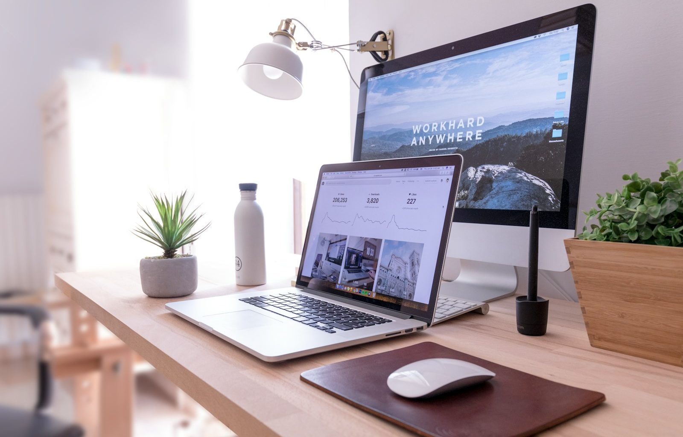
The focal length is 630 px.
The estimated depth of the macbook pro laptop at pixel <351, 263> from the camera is 96.4 centimeters.
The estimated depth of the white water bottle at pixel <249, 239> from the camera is 115.0 centimeters.
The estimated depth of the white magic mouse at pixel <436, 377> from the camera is 62.6 centimeters.
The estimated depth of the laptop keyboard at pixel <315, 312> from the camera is 88.4 centimeters.
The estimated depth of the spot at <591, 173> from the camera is 108.1 centimeters.
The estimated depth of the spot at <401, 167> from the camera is 94.9 centimeters.
